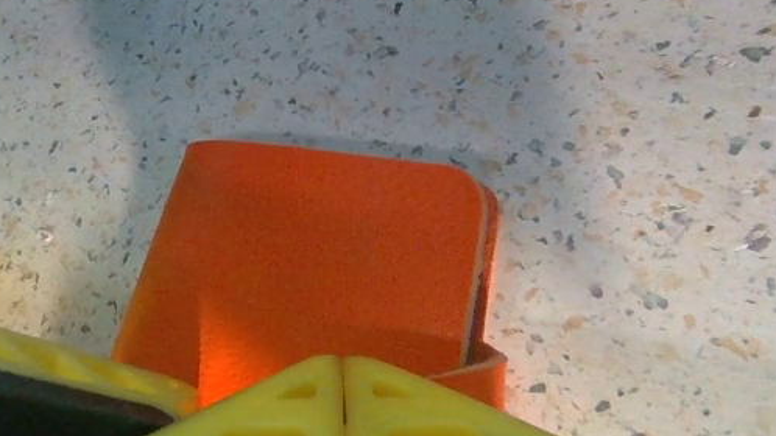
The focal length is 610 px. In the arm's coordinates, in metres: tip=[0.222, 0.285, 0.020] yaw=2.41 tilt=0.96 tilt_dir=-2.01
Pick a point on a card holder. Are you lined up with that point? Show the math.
Card holder: pixel (320, 249)
Spot straight below the gripper: (386, 405)
Gap right in the picture ≈ -0.006 m
Gap up in the picture ≈ 0.025 m
Picture right, in the arm's axes = (cos(yaw), sin(yaw)) = (cos(2.41), sin(2.41)) = (-0.744, 0.668)
Picture up, in the arm's axes = (-sin(yaw), cos(yaw)) = (-0.668, -0.744)
Move = gap right × picture right + gap up × picture up = -0.006 × (-0.744, 0.668) + 0.025 × (-0.668, -0.744) = (-0.012, -0.023) m
New position = tip + move = (0.222, 0.285) + (-0.012, -0.023) = (0.210, 0.262) m
Distance to move = √((-0.012)² + (-0.023)²) = 0.026 m
Lined up (within 0.02 m)? 0.026 ≥ 0.02, so no
